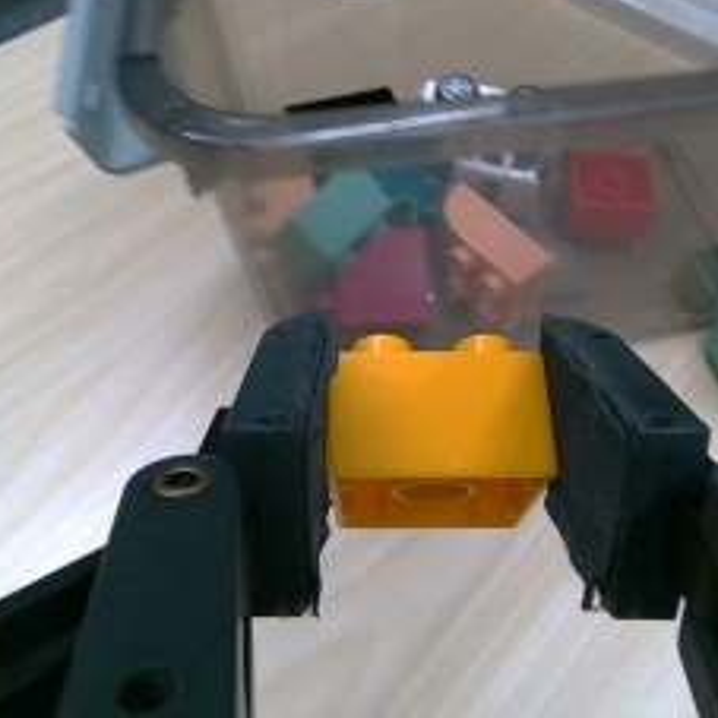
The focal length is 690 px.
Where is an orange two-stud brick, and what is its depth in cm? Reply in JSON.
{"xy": [438, 431], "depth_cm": 9.4}
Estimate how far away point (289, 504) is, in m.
0.075
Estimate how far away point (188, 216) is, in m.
0.302
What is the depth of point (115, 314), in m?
0.274
